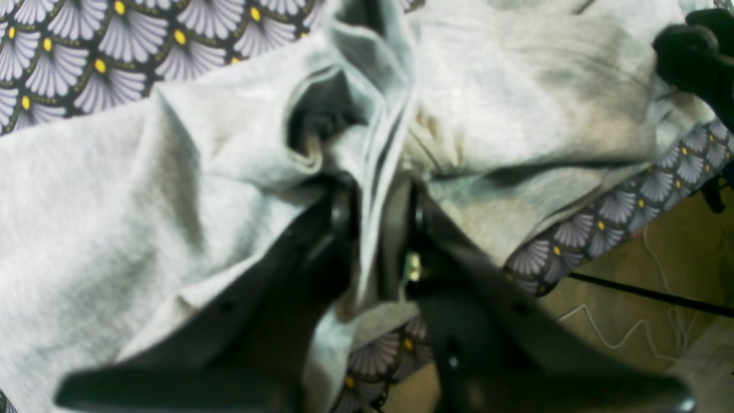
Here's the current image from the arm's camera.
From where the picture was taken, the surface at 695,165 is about 8.5 in away.
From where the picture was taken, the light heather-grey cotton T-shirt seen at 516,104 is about 6.0 in away.
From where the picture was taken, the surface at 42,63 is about 5.3 in away.
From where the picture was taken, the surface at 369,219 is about 3.9 in away.
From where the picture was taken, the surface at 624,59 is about 6.3 in away.
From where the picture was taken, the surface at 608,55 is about 6.2 in away.
